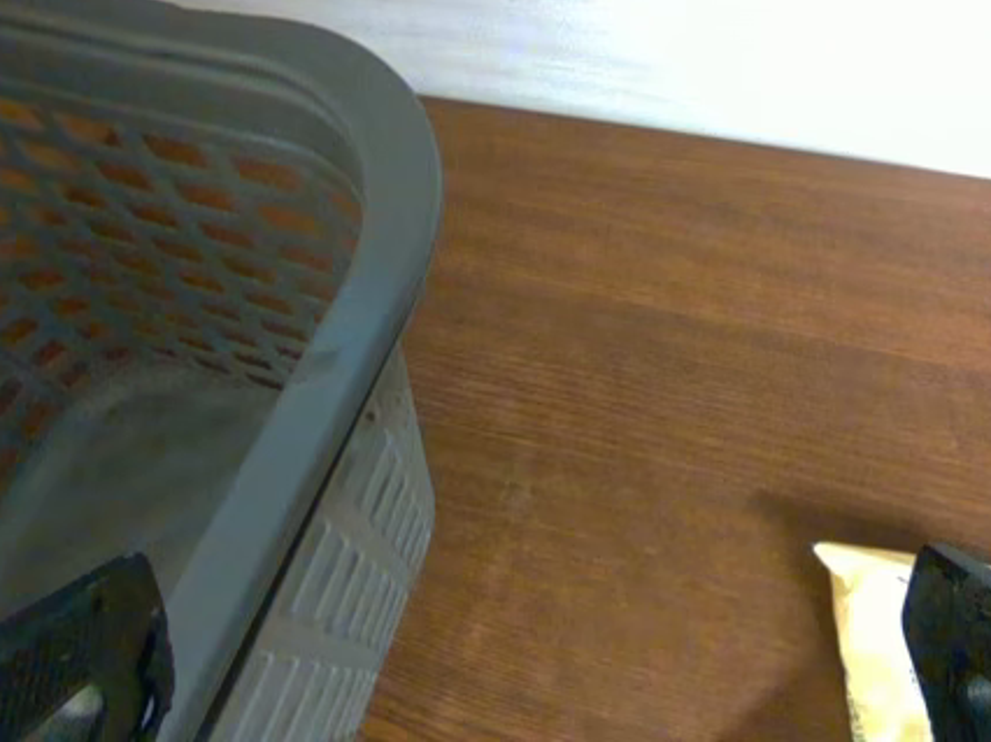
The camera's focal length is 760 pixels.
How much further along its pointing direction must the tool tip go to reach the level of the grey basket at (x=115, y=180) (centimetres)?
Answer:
20.8 centimeters
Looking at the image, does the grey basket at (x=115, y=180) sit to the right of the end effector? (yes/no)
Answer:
no
